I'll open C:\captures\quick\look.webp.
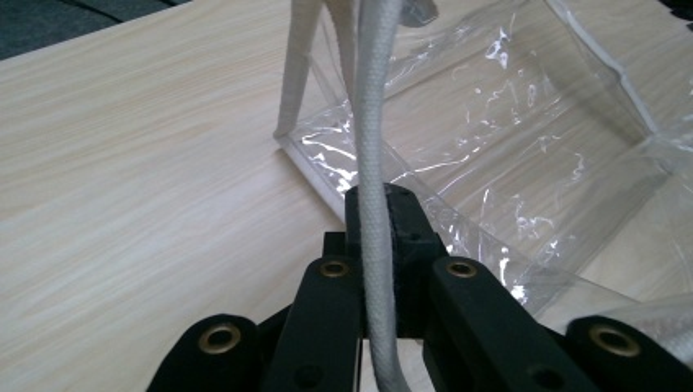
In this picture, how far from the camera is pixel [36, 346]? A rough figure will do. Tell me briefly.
Approximately 19 centimetres.
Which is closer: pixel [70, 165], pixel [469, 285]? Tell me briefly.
It looks like pixel [469, 285] is nearer.
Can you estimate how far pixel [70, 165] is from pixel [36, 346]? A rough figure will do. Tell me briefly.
About 11 centimetres apart.
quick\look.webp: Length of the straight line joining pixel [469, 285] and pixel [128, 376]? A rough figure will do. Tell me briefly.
Around 20 centimetres.
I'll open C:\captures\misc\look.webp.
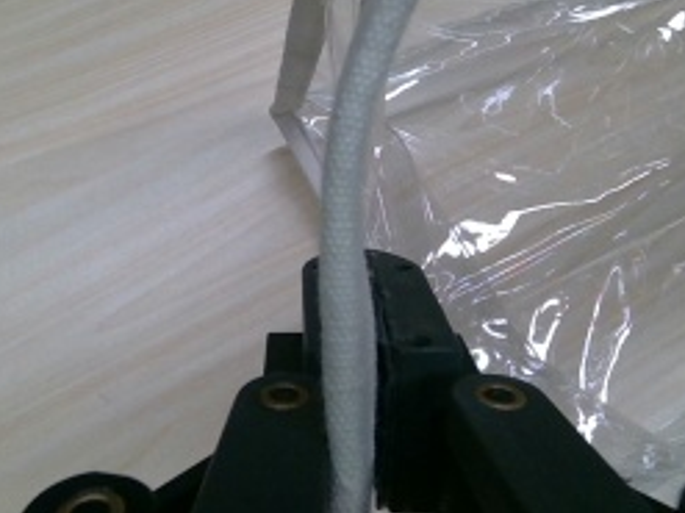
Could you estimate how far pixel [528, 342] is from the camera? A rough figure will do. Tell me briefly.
25 centimetres or so.
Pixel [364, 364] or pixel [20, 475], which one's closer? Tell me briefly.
It looks like pixel [364, 364] is nearer.
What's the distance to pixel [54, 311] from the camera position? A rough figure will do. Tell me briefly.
Depth: 24 centimetres.
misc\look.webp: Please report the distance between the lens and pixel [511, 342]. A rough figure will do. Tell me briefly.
I'd say 25 centimetres.
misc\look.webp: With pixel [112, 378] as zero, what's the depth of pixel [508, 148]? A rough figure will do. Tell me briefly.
Approximately 4 centimetres.
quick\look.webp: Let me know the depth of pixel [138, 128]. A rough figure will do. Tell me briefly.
The depth is 25 centimetres.
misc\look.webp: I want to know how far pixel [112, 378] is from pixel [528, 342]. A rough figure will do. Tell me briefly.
The distance is about 17 centimetres.
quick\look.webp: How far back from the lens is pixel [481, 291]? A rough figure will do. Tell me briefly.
About 7 centimetres.
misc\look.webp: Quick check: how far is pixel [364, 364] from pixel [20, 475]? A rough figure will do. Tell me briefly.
It comes to 20 centimetres.
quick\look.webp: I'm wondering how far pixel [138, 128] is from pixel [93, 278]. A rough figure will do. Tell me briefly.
Around 10 centimetres.
